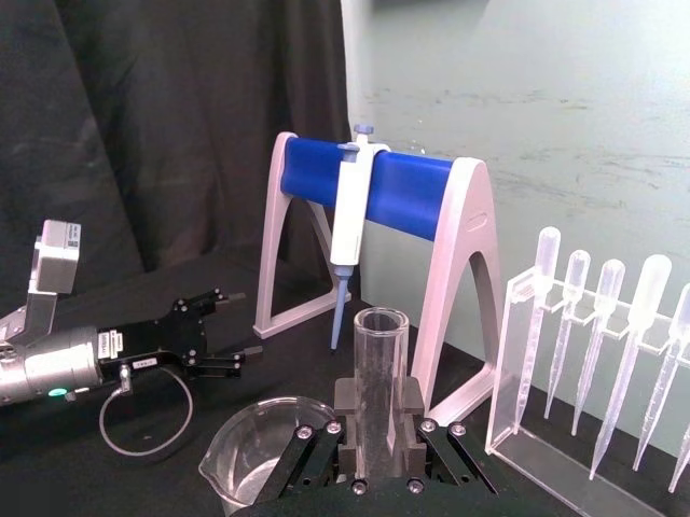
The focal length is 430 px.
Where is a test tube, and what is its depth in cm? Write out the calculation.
Location: (386, 441)
Opposite edges: (356, 392), (402, 392)
Size in pixels = 402 - 356 = 46 px
Real size ≈ 1.5 cm
Distance = focal length * real size / size in pixels = 430 * 1.5 / 46 = 14.0 cm
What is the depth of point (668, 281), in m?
0.62
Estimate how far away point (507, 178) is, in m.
0.75
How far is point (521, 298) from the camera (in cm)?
33.6
